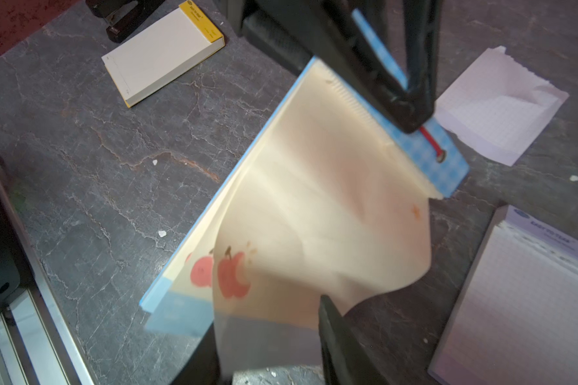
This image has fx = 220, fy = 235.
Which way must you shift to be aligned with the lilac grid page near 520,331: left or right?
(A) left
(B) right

B

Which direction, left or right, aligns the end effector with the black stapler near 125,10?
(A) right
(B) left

B

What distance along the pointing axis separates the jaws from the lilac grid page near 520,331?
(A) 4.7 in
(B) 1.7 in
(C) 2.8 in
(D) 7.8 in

B

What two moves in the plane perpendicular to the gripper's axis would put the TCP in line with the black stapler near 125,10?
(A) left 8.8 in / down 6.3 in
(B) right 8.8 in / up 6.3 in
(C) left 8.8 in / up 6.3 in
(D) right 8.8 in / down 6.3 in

C

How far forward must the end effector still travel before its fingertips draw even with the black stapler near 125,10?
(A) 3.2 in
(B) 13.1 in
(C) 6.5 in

B

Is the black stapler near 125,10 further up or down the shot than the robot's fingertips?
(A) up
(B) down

A

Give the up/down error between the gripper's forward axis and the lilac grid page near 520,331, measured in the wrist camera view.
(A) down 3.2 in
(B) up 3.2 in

A

